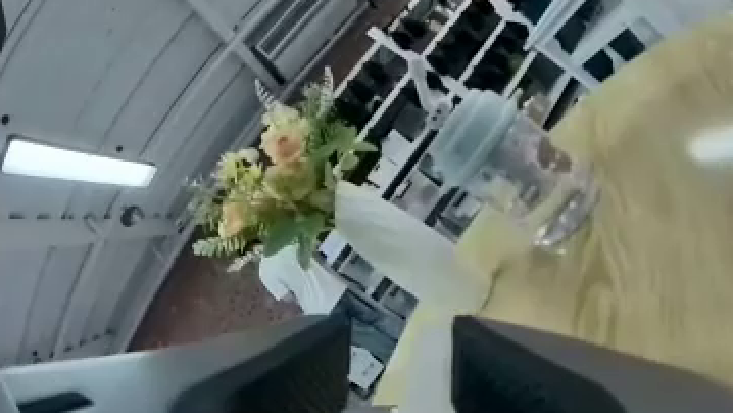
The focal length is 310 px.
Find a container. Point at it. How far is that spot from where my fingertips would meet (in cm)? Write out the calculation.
Where the fingertips would meet: pixel (384, 308), depth ≈ 10.7 cm
Container: pixel (491, 152), depth ≈ 23.7 cm
Ahead = object depth − fingertip depth = 23.7 − 10.7 = 13.0 cm
Right of the fingertips ≈ 7.6 cm
Down from the fingertips ≈ -6.3 cm
Total distance = √(ahead² + right² + down²) = √(13.0² + 7.6² + (-6.3)²) = 16.3 cm
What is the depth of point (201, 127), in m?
2.771
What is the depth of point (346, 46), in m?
3.347
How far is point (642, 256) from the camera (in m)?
0.168
